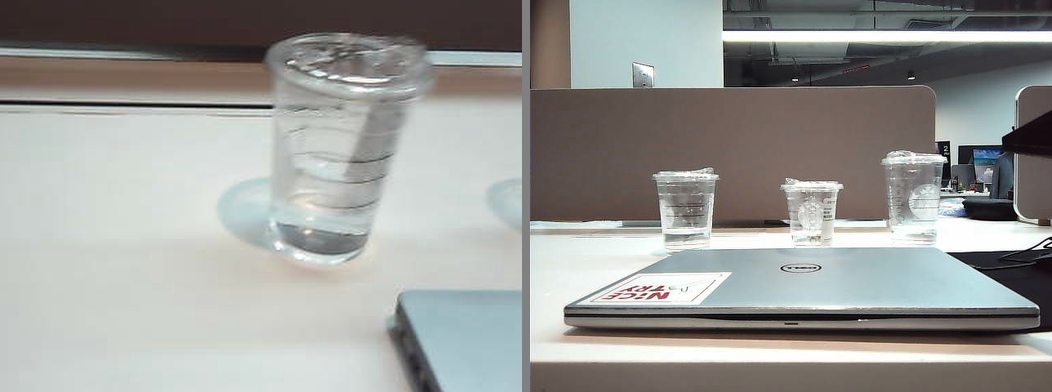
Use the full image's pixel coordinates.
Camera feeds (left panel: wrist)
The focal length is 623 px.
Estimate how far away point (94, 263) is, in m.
0.389
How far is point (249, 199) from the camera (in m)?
0.466
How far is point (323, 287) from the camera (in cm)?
37.9
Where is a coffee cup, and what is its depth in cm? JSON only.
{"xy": [343, 148], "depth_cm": 35.4}
